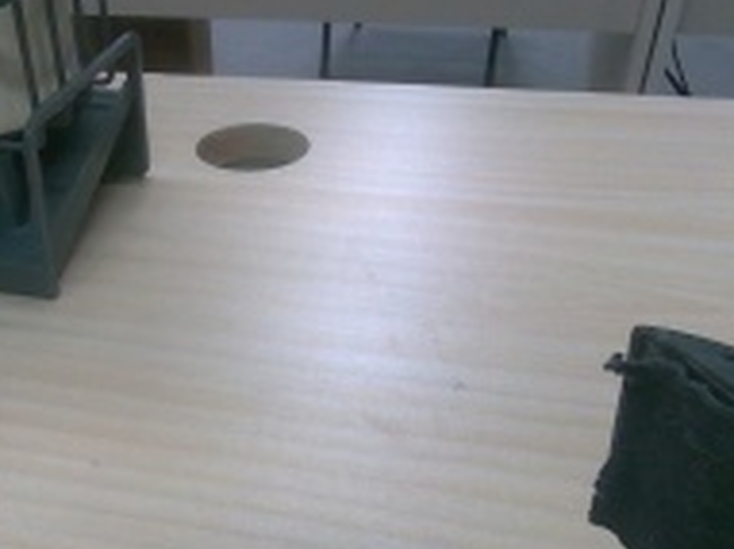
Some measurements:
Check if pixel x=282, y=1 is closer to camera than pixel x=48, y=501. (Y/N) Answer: N
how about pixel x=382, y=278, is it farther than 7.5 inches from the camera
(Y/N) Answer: Y
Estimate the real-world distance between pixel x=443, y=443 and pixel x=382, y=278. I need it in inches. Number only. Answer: 3.1
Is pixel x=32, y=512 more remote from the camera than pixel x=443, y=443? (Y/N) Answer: N
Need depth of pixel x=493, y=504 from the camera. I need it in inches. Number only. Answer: 8.1
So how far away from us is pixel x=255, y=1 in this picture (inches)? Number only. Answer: 62.1
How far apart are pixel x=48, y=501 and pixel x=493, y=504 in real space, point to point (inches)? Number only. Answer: 4.3
